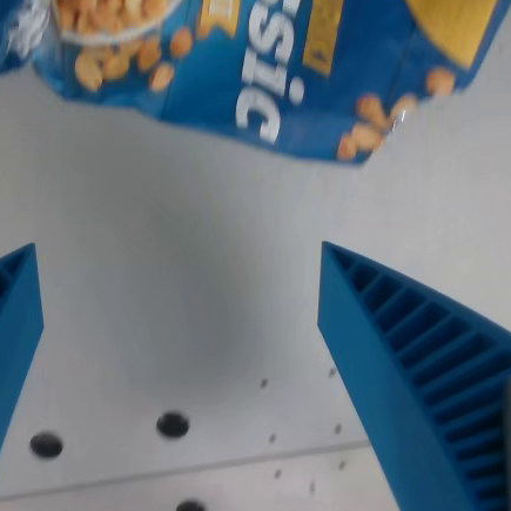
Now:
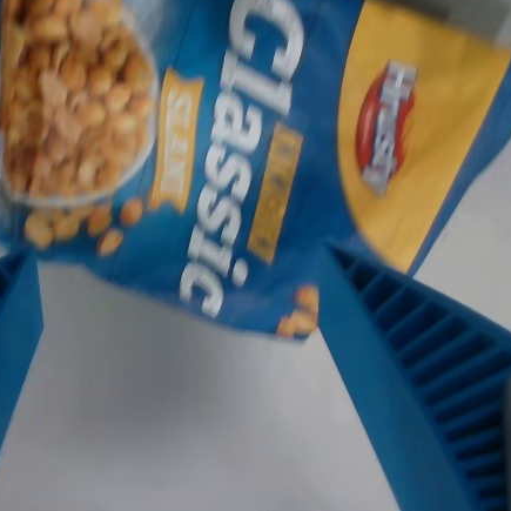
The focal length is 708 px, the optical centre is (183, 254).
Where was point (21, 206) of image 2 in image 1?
[71, 44]
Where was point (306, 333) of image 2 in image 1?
[367, 149]
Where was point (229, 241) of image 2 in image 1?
[283, 59]
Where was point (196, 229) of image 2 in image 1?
[249, 52]
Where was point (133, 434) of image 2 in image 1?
[195, 290]
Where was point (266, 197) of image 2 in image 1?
[319, 6]
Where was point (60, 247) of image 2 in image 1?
[111, 87]
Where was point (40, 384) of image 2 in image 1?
[100, 243]
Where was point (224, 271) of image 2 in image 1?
[280, 92]
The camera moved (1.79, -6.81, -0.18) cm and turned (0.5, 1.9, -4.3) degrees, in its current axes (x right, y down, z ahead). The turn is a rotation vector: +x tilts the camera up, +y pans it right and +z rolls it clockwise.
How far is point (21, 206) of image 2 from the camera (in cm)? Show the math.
Same point in image 1: (71, 44)
Lens distortion: small
With the camera's turn undone = (71, 44) rotated by (-0.5, -1.9, 4.3) degrees = (63, 41)
Parallax in y = 41 - 206 = -165 px
Pixels from centre = 41 - 254 = -213 px
Depth = (focal length * move down - pixels from centre * move ahead) / parallax = (708 * (-6.81) - (-213) * (-0.18)) / (-165) = (-4821.48 - 38.34) / (-165) = -4859.82 / (-165) = 29.5 cm
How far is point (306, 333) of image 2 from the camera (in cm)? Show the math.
Same point in image 1: (367, 149)
Lens distortion: small
With the camera's turn undone = (367, 149) rotated by (-0.5, -1.9, 4.3) degrees = (349, 169)
Parallax in y = 169 - 333 = -164 px
Pixels from centre = 169 - 254 = -85 px
Depth = (focal length * move down - pixels from centre * move ahead) / parallax = (708 * (-6.81) - (-85) * (-0.18)) / (-164) = (-4821.48 - 15.3) / (-164) = -4836.78 / (-164) = 29.5 cm
